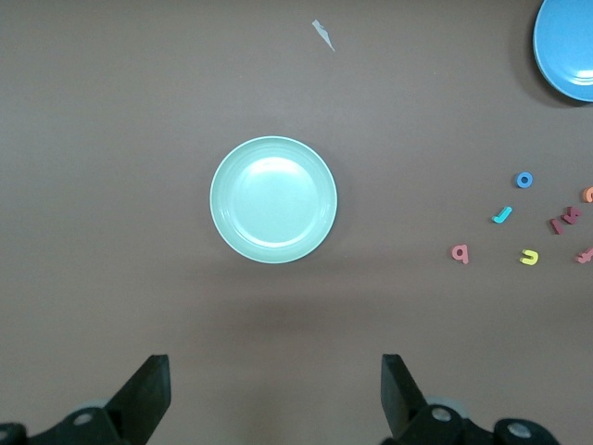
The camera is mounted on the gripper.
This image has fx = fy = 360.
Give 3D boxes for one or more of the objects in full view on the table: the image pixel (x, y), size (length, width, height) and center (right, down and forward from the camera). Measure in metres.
- mint green plate: [273, 199]; [0.194, 0.193, 0.020]; [-0.035, -0.035, 0.574] m

